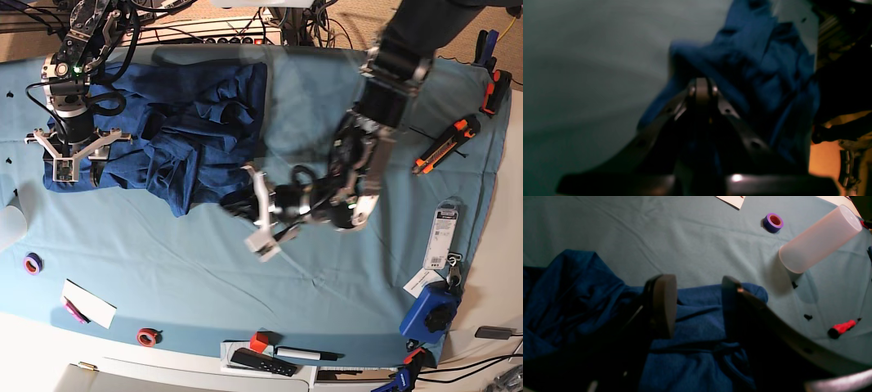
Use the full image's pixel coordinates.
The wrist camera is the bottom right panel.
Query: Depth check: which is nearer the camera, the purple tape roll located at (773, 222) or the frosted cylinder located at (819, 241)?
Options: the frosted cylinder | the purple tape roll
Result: the frosted cylinder
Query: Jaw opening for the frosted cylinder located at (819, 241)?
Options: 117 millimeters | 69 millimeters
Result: 69 millimeters
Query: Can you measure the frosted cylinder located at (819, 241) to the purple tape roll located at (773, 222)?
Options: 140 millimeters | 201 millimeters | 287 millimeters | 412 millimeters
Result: 140 millimeters
